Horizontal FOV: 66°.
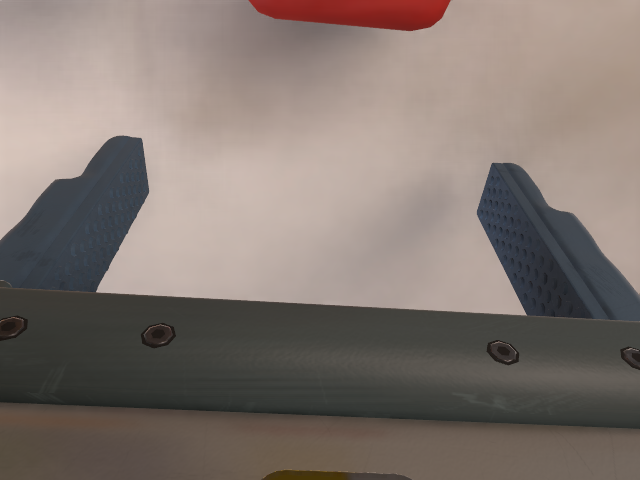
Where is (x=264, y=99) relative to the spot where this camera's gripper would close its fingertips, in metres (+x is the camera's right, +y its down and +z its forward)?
(-0.018, -0.027, 0.005)

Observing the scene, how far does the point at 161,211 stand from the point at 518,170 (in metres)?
0.13

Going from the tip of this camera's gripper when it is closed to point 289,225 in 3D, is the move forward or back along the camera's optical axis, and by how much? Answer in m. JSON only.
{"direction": "forward", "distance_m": 0.035}

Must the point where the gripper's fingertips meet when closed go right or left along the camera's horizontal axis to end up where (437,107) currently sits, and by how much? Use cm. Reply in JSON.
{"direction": "right", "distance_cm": 4.1}

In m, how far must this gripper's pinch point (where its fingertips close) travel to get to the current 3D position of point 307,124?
0.02

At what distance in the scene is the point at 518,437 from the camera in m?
0.06

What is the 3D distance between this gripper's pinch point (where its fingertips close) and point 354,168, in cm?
2.6

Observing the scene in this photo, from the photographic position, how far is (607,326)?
0.08 m

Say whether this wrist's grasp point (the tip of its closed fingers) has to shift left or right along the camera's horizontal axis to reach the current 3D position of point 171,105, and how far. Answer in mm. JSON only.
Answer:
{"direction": "left", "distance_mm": 50}

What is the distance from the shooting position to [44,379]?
0.207 feet

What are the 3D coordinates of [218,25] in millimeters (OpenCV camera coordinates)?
(-32, -67, 154)

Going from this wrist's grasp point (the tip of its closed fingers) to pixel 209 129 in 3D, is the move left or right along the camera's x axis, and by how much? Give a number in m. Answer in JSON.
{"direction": "left", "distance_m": 0.038}

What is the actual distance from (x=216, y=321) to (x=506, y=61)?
0.446 ft

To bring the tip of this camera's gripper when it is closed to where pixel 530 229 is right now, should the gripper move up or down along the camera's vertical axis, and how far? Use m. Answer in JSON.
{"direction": "down", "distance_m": 0.018}

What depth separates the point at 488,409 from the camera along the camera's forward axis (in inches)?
2.56

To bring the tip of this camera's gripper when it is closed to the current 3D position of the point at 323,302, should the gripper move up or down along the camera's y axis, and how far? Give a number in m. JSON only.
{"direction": "down", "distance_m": 0.049}

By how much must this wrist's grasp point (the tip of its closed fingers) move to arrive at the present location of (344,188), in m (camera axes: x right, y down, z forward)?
(0.010, 0.001, 0.026)

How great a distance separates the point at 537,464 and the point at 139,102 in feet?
0.52

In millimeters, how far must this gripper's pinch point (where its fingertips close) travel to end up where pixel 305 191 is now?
27

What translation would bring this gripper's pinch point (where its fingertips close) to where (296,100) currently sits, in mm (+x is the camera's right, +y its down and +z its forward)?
(-7, -27, 6)
